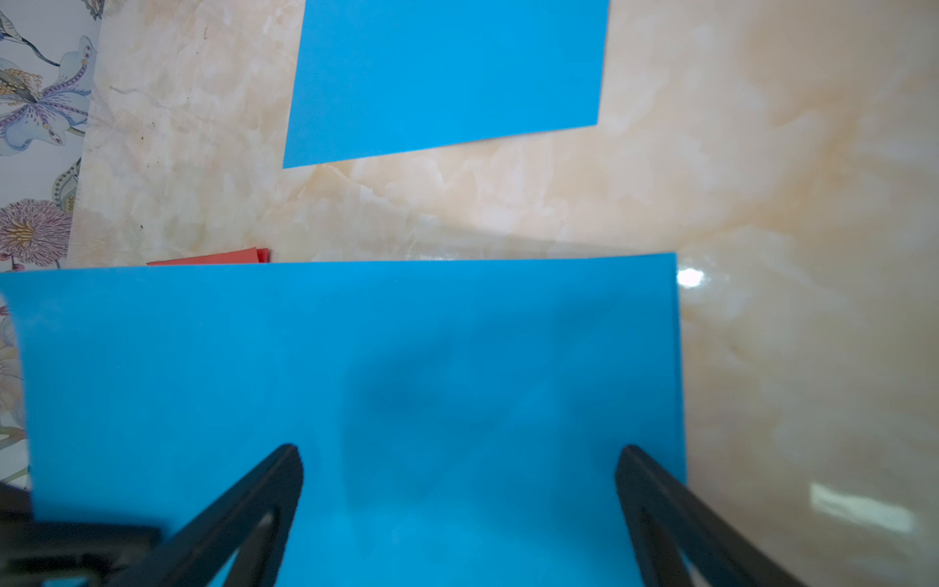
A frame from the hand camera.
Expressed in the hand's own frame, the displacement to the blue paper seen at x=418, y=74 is 2 cm left, 10 cm up and 12 cm forward.
